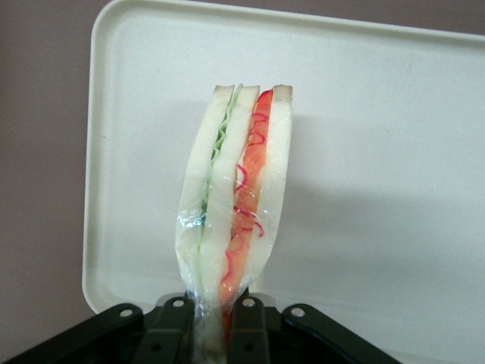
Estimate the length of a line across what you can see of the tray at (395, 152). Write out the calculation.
Physical span ≈ 22.2 cm
Edge pixels: (276, 299), (310, 15)
Span in pixels = √((310 − 276)² + (299 − 15)²) = 286 px
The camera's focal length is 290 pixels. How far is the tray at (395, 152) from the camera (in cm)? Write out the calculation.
Depth = focal length × physical span ÷ span in pixels = 290 × 22.2 ÷ 286 = 22.5 cm
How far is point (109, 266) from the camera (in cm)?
26.0
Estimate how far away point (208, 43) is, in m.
0.219
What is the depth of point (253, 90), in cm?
15.5
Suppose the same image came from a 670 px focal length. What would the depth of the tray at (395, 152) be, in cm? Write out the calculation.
Depth = focal length × physical span ÷ span in pixels = 670 × 22.2 ÷ 286 = 52.0 cm
